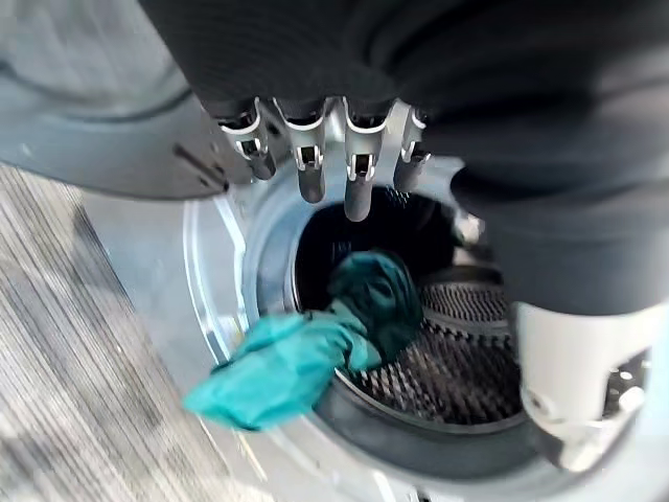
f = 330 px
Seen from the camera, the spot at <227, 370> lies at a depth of 37.5cm.
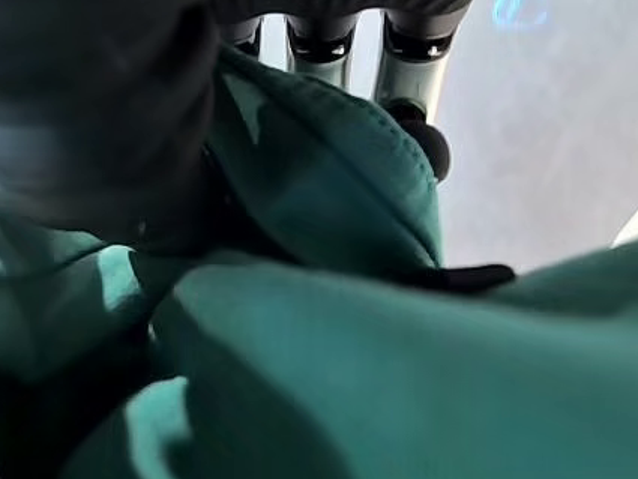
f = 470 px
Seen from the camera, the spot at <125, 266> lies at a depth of 9.8cm.
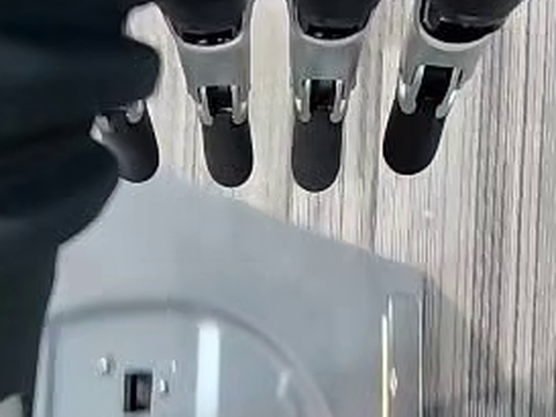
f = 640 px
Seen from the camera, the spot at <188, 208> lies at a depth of 27.8cm.
